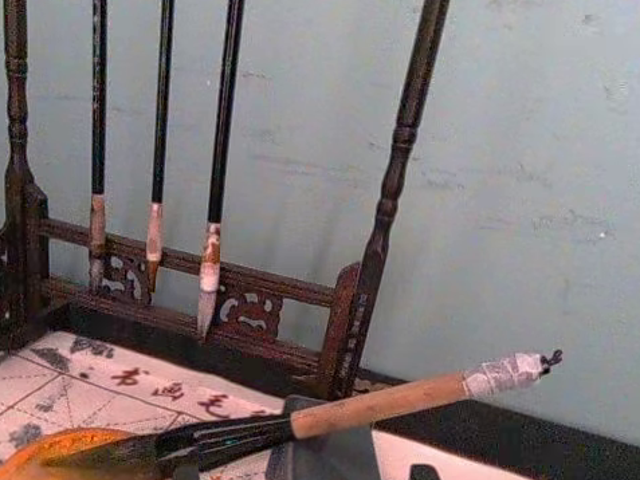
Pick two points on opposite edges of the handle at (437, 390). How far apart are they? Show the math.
Physical size ≈ 12.1 cm
Endpoints: (293, 426), (560, 360)
Apparent size = √((560 − 293)² + (426 − 360)²) = 275 px
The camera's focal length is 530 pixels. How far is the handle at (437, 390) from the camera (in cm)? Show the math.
Depth = focal length × physical size / apparent size = 530 × 12.1 / 275 = 23.3 cm
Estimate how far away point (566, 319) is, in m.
0.402
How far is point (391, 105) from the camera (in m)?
0.387
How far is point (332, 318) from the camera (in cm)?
32.9
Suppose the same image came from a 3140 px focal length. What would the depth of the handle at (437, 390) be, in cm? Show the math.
Depth = focal length × physical size / apparent size = 3140 × 12.1 / 275 = 138.2 cm
